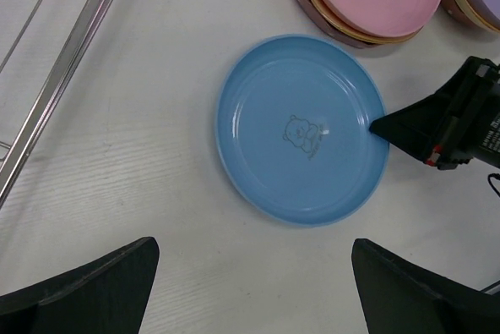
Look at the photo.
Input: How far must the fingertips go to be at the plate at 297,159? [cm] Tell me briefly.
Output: Something like 22.2 centimeters.
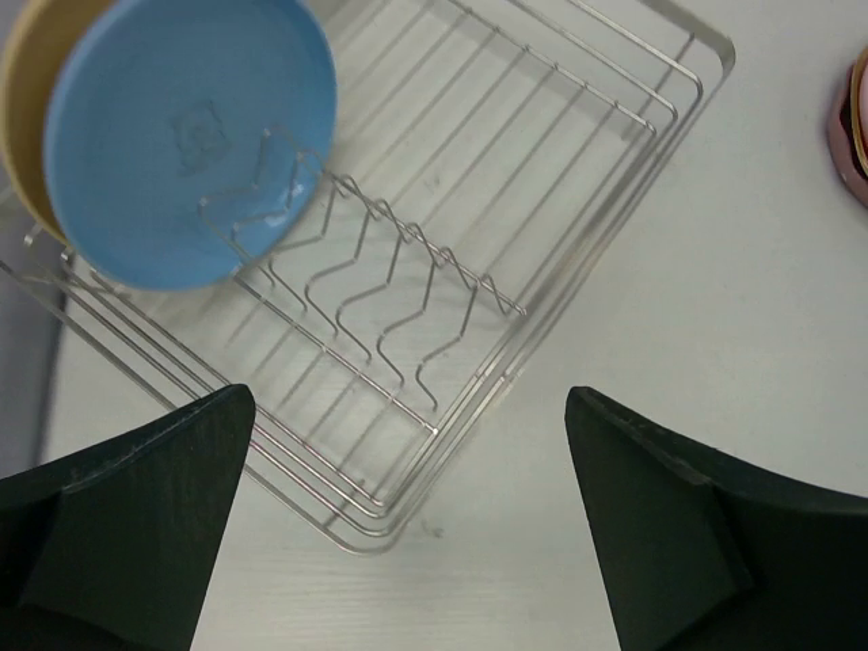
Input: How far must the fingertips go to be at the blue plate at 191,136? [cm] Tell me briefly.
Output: Something like 26.0 centimeters.
